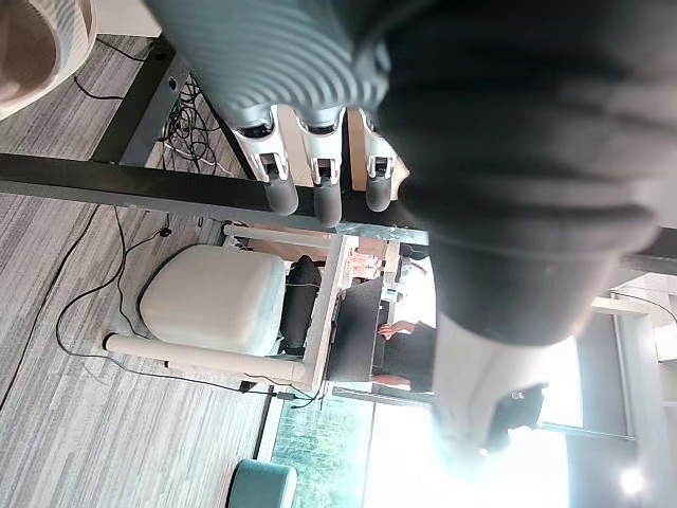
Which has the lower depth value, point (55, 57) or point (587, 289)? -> point (587, 289)
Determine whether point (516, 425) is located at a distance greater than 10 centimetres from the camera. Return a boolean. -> false
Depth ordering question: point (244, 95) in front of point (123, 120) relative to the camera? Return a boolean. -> true
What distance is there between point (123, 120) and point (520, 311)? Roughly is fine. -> 28 centimetres
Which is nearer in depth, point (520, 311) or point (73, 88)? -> point (520, 311)
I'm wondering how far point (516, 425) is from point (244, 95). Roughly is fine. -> 10 centimetres
